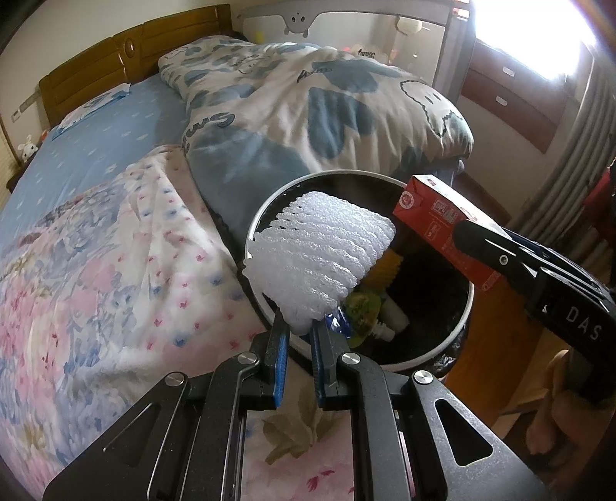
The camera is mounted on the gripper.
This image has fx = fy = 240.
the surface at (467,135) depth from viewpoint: 37 centimetres
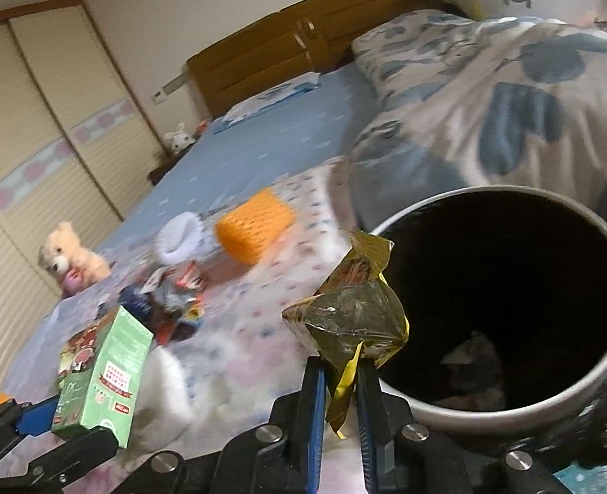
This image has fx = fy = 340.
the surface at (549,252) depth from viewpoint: 23 centimetres
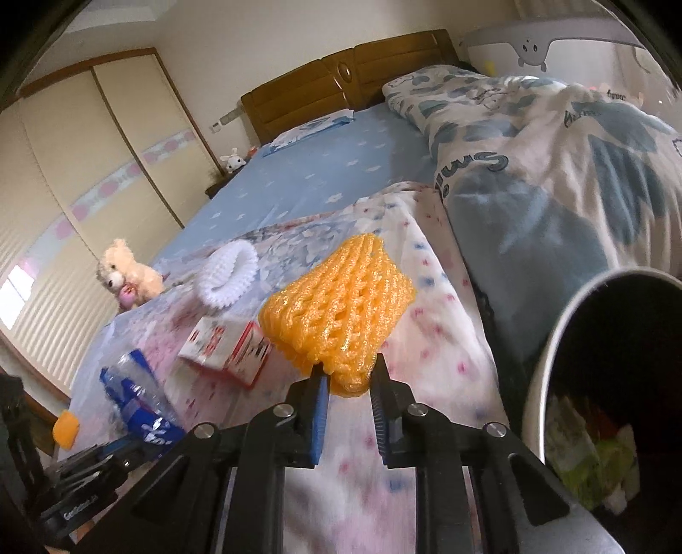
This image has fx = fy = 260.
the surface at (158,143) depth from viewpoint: 148 centimetres
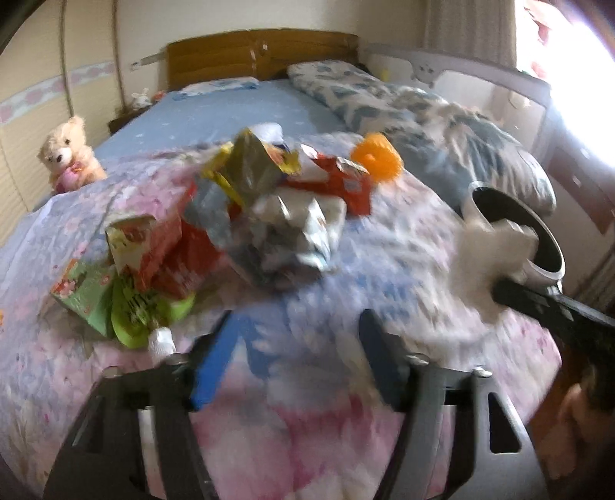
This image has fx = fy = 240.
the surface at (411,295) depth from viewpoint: 17 centimetres
